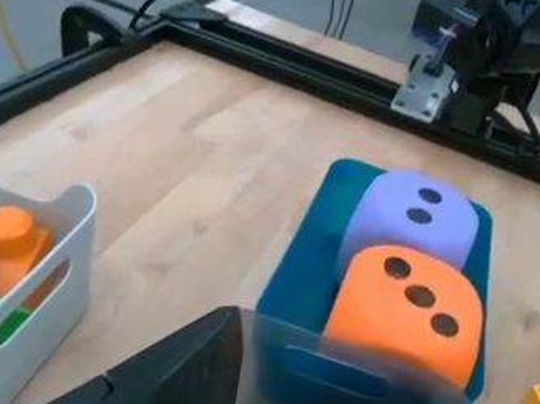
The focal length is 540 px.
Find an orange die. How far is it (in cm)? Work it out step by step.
Pixel: (406, 315)
Edges: (343, 283), (480, 335)
Apparent size = √((480 − 343)² + (335 − 283)²) = 147 px
True size ≈ 7.7 cm
Depth = focal length × true size ÷ apparent size = 540 × 7.7 ÷ 147 = 28.3 cm
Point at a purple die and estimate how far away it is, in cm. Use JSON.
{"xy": [416, 215], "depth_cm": 35.0}
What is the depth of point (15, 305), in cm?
24.1
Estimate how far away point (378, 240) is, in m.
0.34
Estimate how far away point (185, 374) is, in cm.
7.7
